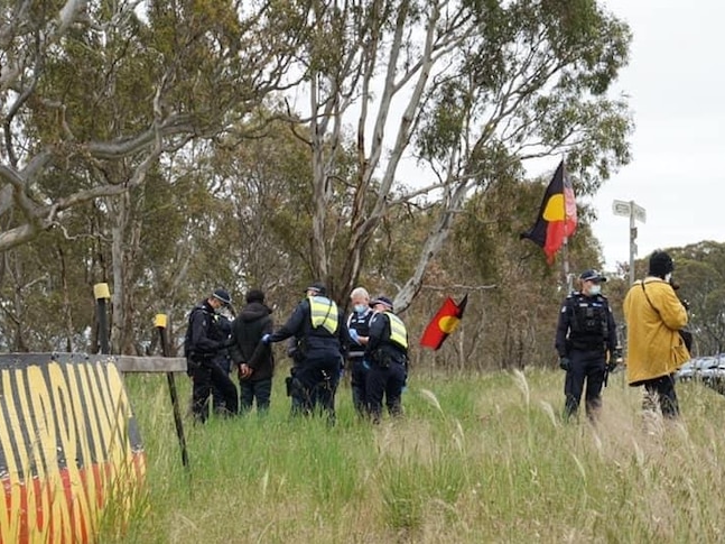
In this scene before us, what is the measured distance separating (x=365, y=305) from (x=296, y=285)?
999 inches

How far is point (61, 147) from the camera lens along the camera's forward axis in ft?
62.4

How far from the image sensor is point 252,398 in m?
12.4

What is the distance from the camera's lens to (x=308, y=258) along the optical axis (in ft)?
109

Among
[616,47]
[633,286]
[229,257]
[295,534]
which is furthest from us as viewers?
[229,257]

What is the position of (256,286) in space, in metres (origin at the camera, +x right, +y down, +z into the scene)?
(-3.46, 0.47, 36.39)

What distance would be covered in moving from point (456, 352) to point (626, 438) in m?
43.4

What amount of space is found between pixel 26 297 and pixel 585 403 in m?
33.0

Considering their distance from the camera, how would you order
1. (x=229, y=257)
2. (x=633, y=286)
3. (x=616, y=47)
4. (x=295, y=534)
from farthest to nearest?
(x=229, y=257)
(x=616, y=47)
(x=633, y=286)
(x=295, y=534)

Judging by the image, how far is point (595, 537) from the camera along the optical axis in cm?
479

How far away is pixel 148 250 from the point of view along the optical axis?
33.7 metres

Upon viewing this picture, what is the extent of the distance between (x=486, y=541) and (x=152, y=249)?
29551 mm

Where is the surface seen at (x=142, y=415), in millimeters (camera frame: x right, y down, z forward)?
(-1569, 1025, 7968)

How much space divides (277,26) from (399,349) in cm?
1081

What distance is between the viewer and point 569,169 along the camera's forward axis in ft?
91.4

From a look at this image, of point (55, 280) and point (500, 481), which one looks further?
point (55, 280)

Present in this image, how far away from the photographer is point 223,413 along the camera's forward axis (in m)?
11.6

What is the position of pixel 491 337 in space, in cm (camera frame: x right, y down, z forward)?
(650, 328, 5683)

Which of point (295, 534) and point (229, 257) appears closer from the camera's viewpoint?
point (295, 534)

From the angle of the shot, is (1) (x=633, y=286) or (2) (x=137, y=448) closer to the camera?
(2) (x=137, y=448)

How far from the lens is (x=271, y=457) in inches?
295

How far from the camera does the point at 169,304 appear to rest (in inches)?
1471

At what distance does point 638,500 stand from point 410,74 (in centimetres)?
2080
